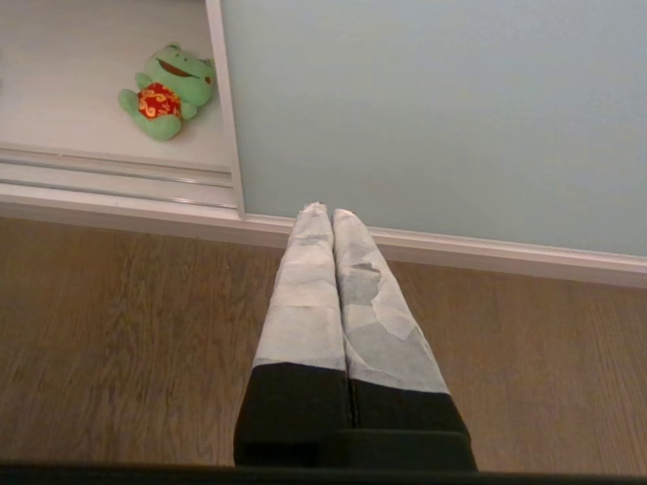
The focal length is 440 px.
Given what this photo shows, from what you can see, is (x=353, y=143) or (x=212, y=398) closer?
(x=353, y=143)

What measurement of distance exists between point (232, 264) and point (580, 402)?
0.596 m

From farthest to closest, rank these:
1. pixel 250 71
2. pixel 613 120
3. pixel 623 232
pixel 623 232 → pixel 613 120 → pixel 250 71

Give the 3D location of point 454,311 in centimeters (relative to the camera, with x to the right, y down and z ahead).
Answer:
(21.6, 11.6, 74.6)

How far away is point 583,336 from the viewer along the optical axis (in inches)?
29.78

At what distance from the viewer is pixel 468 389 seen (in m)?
0.692

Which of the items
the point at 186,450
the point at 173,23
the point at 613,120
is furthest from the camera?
the point at 173,23

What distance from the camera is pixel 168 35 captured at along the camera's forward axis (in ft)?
2.780

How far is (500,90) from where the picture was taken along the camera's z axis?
0.450 metres

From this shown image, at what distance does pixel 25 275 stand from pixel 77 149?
228 mm

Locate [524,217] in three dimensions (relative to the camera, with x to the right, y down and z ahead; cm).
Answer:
(28.7, -3.5, 64.9)

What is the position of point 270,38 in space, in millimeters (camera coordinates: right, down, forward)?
(-50, -189, 399)

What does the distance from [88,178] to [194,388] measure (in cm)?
38.7

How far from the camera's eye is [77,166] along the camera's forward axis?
0.703 m

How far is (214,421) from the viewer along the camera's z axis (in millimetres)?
621

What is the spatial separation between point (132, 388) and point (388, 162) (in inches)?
19.33

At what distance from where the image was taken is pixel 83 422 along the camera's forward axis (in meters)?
0.597

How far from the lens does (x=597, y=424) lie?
69.3 cm

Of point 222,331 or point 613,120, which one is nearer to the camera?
point 613,120

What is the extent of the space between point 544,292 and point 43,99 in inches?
37.53

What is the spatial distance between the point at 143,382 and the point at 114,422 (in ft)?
0.214

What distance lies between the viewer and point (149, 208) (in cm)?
68.9
